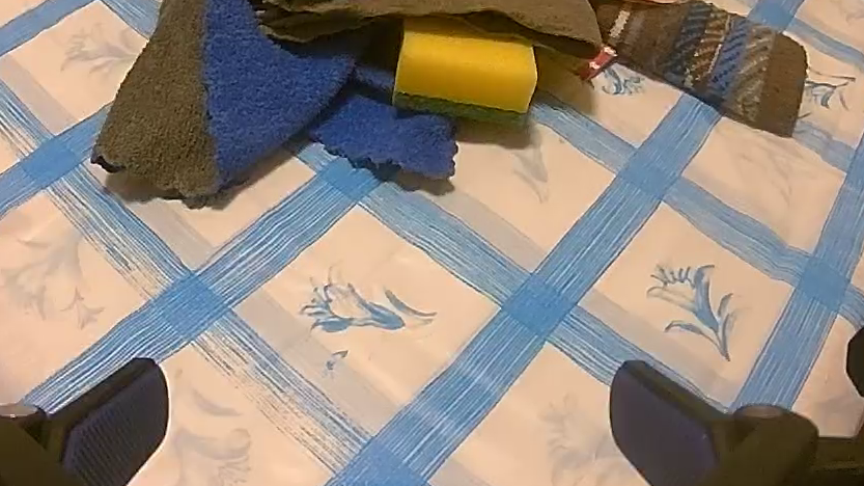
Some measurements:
Work out how long the yellow sponge is. (Unit: inches) -> 2.8
How far does the camera sit from the blue-and-white checked cloth? (Unit: inches) -> 12.9
Is the yellow sponge's width under 4 inches? -> yes
What's the depth to the yellow sponge? (Unit: inches) -> 15.2
